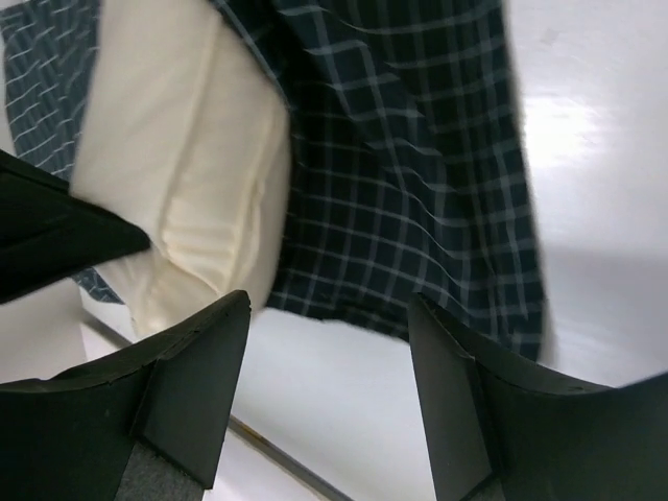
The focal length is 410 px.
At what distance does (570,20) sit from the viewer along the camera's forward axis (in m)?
0.18

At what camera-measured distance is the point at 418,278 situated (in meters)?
0.25

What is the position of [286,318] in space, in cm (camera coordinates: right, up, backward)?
(-4.9, -5.9, -35.5)

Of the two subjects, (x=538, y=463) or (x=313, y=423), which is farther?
(x=313, y=423)

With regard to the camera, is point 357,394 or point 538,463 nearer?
point 538,463

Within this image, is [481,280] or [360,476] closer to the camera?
[481,280]

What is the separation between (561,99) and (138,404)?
0.20 metres

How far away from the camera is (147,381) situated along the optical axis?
0.07 meters

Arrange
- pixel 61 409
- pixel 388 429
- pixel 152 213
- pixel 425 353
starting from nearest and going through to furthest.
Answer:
1. pixel 61 409
2. pixel 425 353
3. pixel 152 213
4. pixel 388 429

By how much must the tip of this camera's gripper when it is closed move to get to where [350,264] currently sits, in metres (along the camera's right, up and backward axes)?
(0.011, 0.010, -0.120)

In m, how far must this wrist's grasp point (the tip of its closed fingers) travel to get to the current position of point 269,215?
0.09

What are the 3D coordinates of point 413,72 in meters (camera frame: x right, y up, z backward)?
(0.036, 0.091, -0.208)

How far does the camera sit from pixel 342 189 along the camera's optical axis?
254 mm

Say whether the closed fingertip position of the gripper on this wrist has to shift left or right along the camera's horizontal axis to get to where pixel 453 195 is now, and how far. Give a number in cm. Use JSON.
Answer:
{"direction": "right", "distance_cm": 6.2}

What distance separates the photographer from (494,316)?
220 mm

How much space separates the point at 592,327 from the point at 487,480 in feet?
0.53

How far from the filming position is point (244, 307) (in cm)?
14.1

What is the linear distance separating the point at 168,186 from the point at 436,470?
0.17 meters

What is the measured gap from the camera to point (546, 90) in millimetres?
192

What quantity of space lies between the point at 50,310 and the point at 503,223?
2.533 ft

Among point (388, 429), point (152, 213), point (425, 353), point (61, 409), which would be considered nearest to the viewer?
point (61, 409)

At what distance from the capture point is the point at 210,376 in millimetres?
106

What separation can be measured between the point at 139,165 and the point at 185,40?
0.207ft

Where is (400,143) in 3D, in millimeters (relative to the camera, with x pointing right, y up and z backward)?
(30, 56, -214)

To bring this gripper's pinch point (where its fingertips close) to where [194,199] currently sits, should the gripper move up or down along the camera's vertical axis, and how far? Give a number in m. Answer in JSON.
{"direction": "up", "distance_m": 0.044}

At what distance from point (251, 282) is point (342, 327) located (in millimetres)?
108

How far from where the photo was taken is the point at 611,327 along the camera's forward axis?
0.637ft
